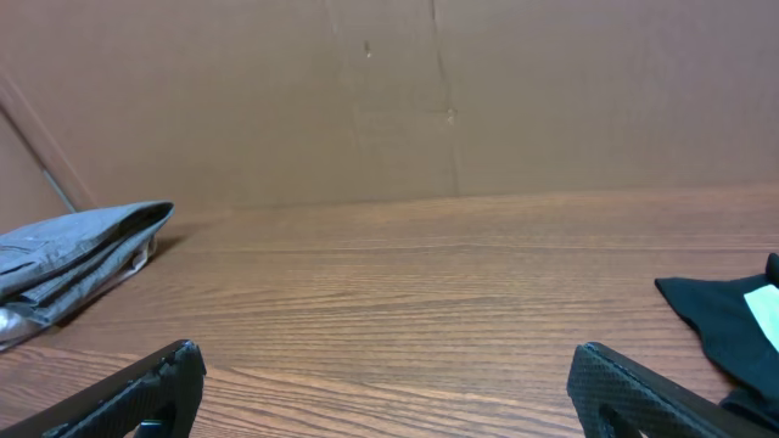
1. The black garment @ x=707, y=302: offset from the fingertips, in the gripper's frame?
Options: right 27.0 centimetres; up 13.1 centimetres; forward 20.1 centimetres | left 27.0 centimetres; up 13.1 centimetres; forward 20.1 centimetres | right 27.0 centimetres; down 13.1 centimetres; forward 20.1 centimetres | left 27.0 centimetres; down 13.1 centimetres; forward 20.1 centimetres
right 27.0 centimetres; down 13.1 centimetres; forward 20.1 centimetres
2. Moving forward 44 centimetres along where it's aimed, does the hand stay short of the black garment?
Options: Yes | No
No
